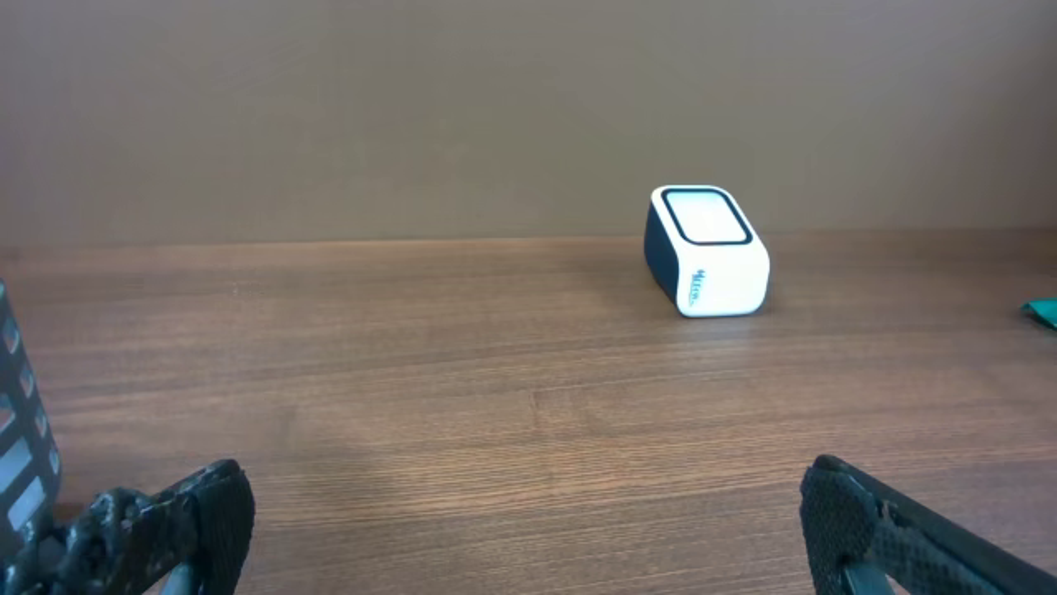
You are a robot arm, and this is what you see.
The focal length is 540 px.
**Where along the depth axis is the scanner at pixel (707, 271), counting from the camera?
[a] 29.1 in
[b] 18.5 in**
[b] 18.5 in

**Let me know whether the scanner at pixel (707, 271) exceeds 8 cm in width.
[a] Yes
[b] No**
[a] Yes

